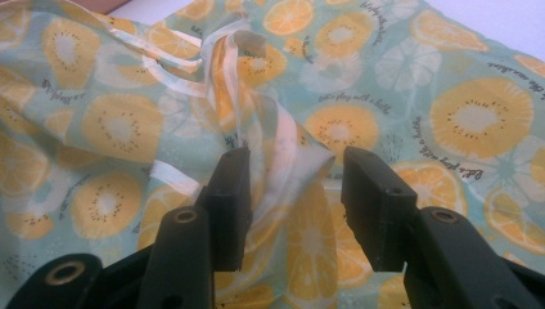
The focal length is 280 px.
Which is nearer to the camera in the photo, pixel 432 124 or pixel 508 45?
pixel 432 124

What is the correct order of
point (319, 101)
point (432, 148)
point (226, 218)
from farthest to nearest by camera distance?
point (319, 101) > point (432, 148) > point (226, 218)

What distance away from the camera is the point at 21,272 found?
0.520 feet

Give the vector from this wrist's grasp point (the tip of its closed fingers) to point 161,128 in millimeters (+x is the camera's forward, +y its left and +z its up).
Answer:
(52, 74, 22)

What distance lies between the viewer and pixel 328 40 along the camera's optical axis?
0.737ft

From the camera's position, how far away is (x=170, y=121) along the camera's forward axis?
0.545 ft

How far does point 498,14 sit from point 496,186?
0.588 ft

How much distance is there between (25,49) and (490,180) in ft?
0.96

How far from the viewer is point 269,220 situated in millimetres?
100

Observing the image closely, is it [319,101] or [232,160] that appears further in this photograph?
[319,101]

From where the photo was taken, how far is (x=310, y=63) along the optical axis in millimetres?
222

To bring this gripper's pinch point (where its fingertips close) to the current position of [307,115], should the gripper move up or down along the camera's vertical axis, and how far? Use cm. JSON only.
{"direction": "up", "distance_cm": 3.3}

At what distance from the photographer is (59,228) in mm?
167

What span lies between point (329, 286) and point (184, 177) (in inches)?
3.43

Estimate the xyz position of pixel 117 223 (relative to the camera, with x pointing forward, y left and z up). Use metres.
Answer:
(0.164, 0.091, -0.041)

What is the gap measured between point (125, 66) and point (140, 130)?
0.192 ft

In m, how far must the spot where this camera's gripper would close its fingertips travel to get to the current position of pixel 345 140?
0.07

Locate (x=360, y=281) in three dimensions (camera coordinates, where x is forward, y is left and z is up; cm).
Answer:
(11.3, -3.6, -5.1)

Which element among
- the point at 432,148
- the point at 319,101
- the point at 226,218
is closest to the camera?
the point at 226,218

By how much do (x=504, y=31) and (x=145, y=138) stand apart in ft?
0.91

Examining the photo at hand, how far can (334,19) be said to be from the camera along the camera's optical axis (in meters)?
0.23

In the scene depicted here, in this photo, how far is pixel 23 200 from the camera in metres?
0.17

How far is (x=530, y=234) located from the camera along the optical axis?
0.12m

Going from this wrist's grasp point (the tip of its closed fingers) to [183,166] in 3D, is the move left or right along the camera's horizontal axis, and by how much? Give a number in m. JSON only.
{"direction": "left", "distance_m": 0.057}

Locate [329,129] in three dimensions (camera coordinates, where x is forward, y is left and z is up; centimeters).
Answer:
(18.4, -3.8, 1.6)

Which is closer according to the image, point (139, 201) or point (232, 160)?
point (232, 160)

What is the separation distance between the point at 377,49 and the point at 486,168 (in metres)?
0.11
